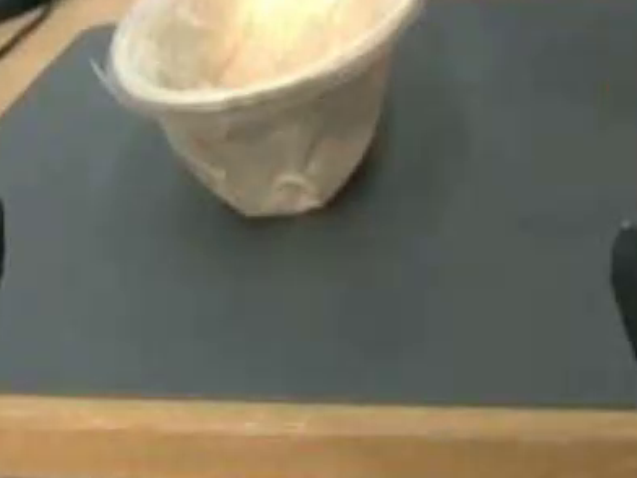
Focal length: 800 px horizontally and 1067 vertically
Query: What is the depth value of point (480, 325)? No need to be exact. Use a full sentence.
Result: Along the camera's viewing axis, point (480, 325) is 30 cm out.
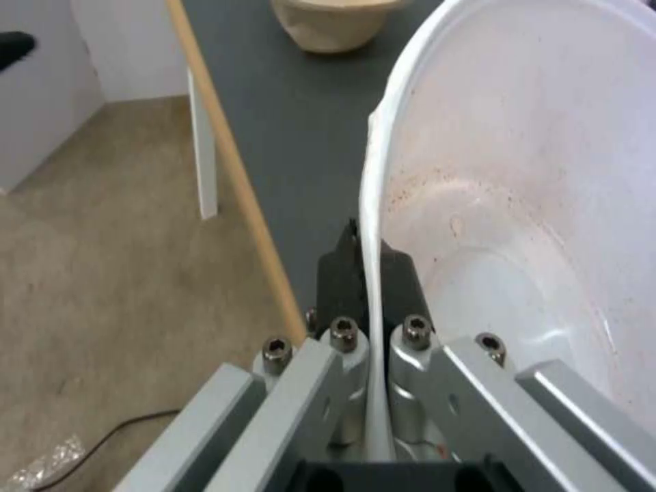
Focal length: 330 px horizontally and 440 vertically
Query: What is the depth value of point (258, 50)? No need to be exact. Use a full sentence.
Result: Along the camera's viewing axis, point (258, 50) is 38 cm out.
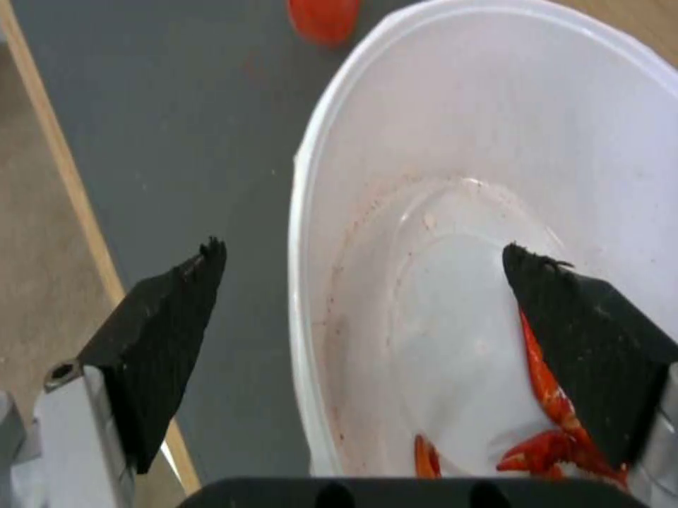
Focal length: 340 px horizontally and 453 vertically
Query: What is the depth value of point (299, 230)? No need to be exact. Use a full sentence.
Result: Along the camera's viewing axis, point (299, 230) is 12 cm out.
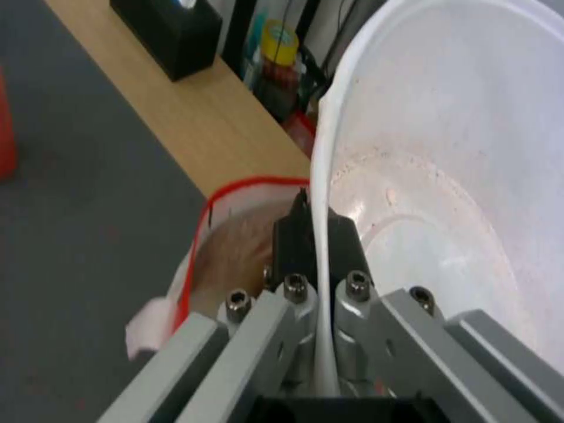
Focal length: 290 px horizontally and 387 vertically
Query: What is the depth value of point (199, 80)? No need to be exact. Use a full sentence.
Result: Along the camera's viewing axis, point (199, 80) is 64 cm out.
